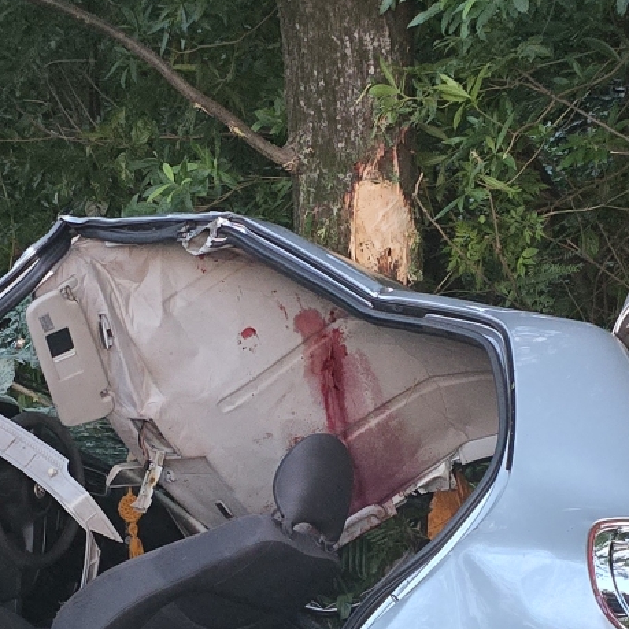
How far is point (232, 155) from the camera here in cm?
562

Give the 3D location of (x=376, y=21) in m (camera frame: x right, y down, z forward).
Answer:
(0.20, -0.96, 4.52)

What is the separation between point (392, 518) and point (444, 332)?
1.36m

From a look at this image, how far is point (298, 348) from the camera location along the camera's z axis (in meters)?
3.64

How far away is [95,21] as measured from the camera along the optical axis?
5.07m

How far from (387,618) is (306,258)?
39.9 inches

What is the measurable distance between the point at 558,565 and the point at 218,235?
1310mm

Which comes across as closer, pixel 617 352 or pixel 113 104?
pixel 617 352

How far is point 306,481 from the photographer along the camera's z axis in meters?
3.17

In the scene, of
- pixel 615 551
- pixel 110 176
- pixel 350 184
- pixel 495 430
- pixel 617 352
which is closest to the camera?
pixel 615 551

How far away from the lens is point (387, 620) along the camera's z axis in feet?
7.88

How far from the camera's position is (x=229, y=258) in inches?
136

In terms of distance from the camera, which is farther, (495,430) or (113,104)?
(113,104)

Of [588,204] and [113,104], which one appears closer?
[588,204]

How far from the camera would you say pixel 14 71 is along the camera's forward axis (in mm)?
5605

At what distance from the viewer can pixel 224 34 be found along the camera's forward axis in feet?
17.3

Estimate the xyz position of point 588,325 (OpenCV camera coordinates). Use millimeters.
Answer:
(597, 26, 2905)

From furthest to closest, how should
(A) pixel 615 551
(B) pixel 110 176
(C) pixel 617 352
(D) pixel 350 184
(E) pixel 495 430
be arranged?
(B) pixel 110 176, (D) pixel 350 184, (E) pixel 495 430, (C) pixel 617 352, (A) pixel 615 551

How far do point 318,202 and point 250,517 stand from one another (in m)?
1.82

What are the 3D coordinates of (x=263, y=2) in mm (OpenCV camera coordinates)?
(-197, -1196, 5296)

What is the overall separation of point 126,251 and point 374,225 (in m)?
1.26

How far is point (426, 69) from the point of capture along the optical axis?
4472 mm

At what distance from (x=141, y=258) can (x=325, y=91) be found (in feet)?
4.38
